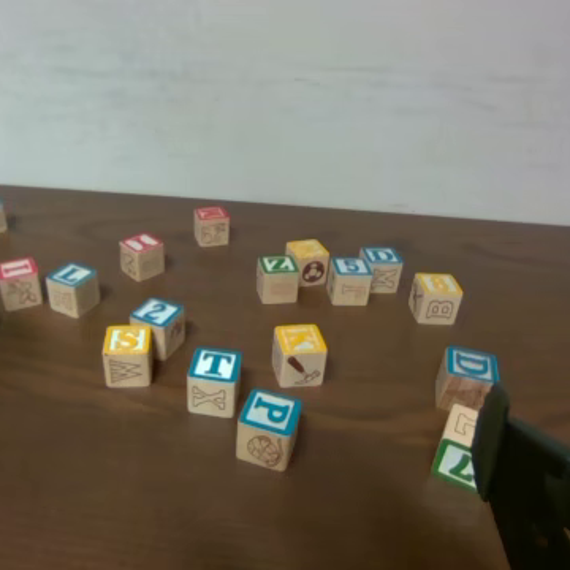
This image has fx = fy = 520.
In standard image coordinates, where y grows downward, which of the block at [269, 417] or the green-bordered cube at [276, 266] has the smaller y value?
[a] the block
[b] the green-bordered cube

b

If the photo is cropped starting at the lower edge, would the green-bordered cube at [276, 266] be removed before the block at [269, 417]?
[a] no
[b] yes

a

